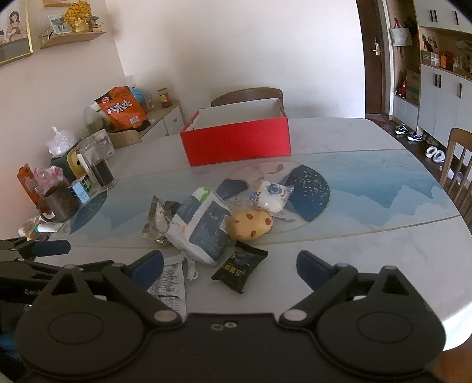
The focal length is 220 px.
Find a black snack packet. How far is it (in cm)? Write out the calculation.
Pixel: (246, 257)
Edges: (226, 285), (252, 246)
Span in pixels = √((252 − 226)² + (285 − 246)²) = 47 px
True span ≈ 6.6 cm
Distance from the camera = focal length × true span ÷ span in pixels = 220 × 6.6 ÷ 47 = 30.9 cm
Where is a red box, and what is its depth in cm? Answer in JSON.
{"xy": [250, 129], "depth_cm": 51.4}
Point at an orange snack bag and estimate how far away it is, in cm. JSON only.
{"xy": [118, 104], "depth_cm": 81.8}
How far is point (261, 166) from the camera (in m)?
0.53
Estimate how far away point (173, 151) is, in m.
0.72
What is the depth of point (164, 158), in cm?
69.2
